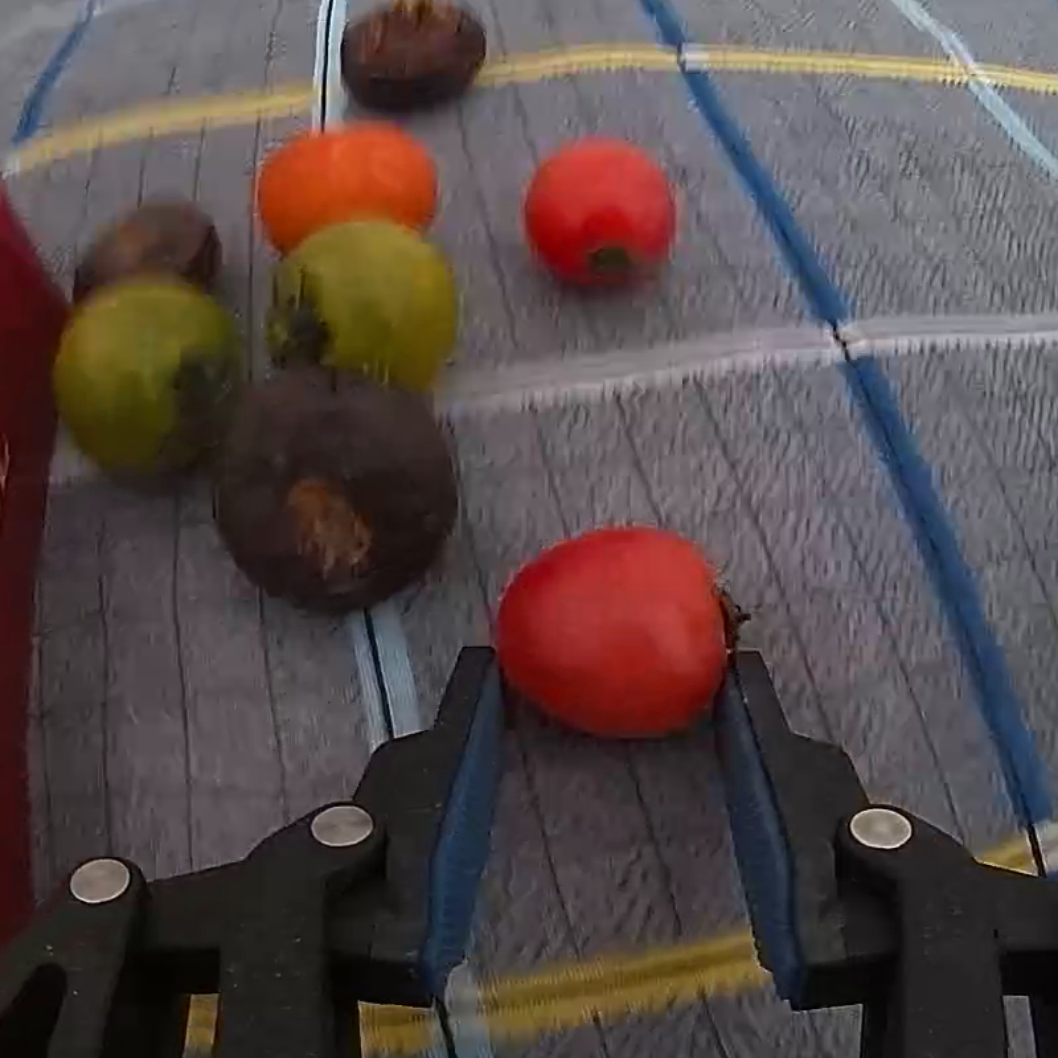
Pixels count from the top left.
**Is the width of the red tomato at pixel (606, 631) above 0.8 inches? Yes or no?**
yes

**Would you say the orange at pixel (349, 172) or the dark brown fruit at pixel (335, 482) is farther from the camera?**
orange

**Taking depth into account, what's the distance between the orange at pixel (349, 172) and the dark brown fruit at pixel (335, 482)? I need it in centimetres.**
6.9

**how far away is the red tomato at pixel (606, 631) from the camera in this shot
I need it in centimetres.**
10.8

